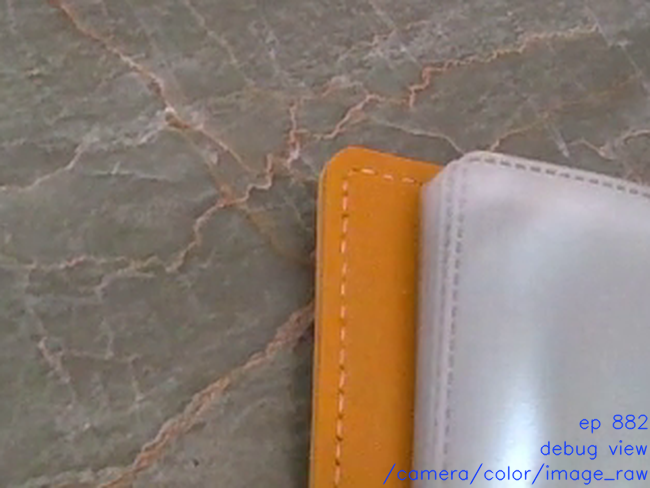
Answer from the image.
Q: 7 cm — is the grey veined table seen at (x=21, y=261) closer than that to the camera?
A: No.
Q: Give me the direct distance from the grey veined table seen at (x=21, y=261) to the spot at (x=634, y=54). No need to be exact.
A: The real-world distance between the grey veined table seen at (x=21, y=261) and the spot at (x=634, y=54) is approximately 11 cm.
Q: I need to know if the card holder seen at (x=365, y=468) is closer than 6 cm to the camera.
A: No.
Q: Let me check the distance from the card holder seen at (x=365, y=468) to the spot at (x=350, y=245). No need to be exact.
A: The distance of the card holder seen at (x=365, y=468) from the spot at (x=350, y=245) is about 3 cm.
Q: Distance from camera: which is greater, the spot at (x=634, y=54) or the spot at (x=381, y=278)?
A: Of the two, the spot at (x=634, y=54) and the spot at (x=381, y=278), the farther is the spot at (x=634, y=54).
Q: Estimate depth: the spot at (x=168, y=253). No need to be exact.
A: From the viewpoint of this photo, the spot at (x=168, y=253) is 11 cm away.
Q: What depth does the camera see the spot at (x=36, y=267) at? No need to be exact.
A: In this image, the depth of the spot at (x=36, y=267) is roughly 10 cm.
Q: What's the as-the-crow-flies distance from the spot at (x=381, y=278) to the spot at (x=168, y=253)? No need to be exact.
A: The straight-line distance between the spot at (x=381, y=278) and the spot at (x=168, y=253) is 3 cm.
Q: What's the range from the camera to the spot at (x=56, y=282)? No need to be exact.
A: Seen from the camera, the spot at (x=56, y=282) lies at a depth of 10 cm.
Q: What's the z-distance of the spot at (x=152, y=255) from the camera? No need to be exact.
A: The spot at (x=152, y=255) appears at a camera distance of 11 cm.
